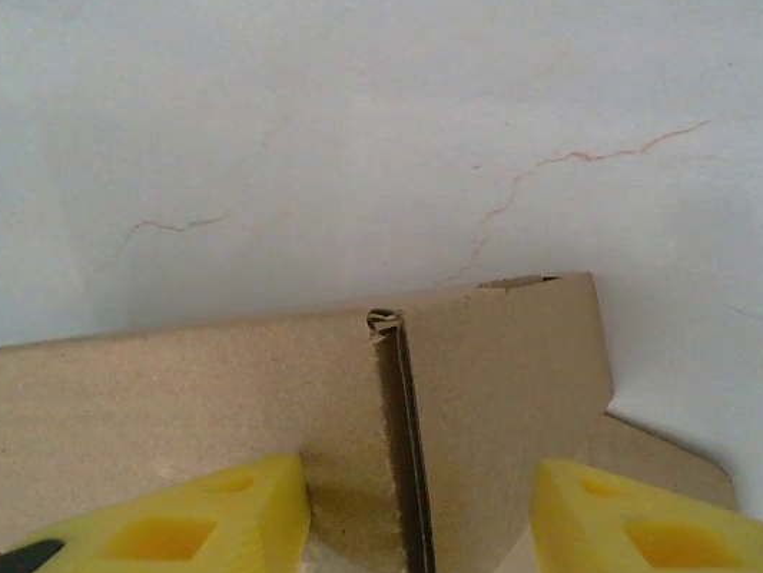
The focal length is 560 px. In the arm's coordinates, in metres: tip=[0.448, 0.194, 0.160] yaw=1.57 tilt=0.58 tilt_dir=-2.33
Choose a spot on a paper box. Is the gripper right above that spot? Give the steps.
Paper box: at (172, 381)
Going straight down, the gripper lands at: (424, 476)
Offset right in the image ≈ -0.060 m
Offset up in the image ≈ 0.009 m
Image right, in the arm's axes = (cos(yaw), sin(yaw)) = (cos(1.57), sin(1.57)) = (0.001, 1.000)
Image up, in the arm's axes = (-sin(yaw), cos(yaw)) = (-1.000, 0.001)
Move = offset right · image right + offset up · image up = -0.060 · (0.001, 1.000) + 0.009 · (-1.000, 0.001) = (-0.009, -0.060) m
Target = tip + move = (0.448, 0.194) + (-0.009, -0.060) = (0.439, 0.134) m
Length of the move = √((-0.009)² + (-0.060)²) = 0.061 m
Lined up (within 0.02 m)? 0.061 ≥ 0.02, so no
